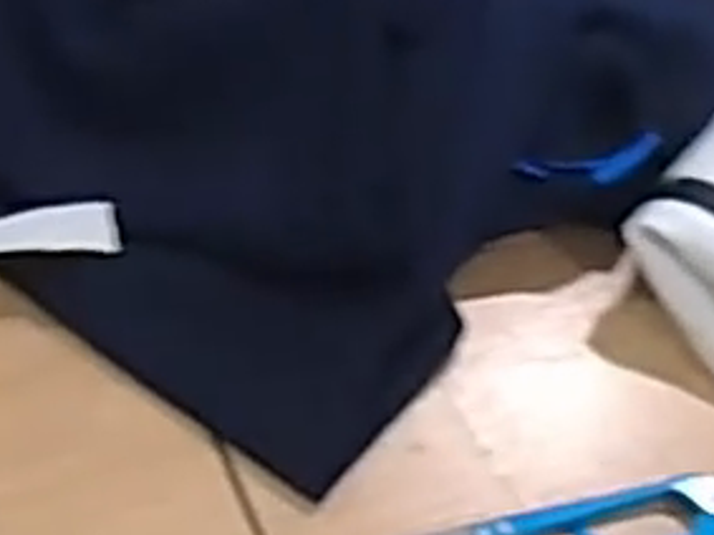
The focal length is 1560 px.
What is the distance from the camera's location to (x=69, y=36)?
1.641 ft

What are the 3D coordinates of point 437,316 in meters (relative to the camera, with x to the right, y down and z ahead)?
(0.026, 0.016, 0.506)

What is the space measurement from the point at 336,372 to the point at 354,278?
0.031m

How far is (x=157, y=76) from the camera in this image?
502mm

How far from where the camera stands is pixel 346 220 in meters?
0.504

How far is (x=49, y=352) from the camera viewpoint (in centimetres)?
50.1

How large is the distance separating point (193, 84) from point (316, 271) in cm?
7.3

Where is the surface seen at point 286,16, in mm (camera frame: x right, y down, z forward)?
(-23, -81, 501)

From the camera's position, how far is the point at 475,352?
20.16 inches

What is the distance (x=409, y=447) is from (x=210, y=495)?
64 mm

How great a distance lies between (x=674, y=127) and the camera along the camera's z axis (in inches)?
20.25

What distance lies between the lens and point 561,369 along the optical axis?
1.677 ft

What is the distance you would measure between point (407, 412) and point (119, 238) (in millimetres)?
109

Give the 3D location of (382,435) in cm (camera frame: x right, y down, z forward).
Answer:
(0.8, 5.3, 49.6)

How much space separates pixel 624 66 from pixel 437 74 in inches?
2.62

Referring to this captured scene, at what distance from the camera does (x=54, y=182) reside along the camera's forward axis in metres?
0.506

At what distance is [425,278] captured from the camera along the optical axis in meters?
0.505

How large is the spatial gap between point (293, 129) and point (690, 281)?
0.135 meters
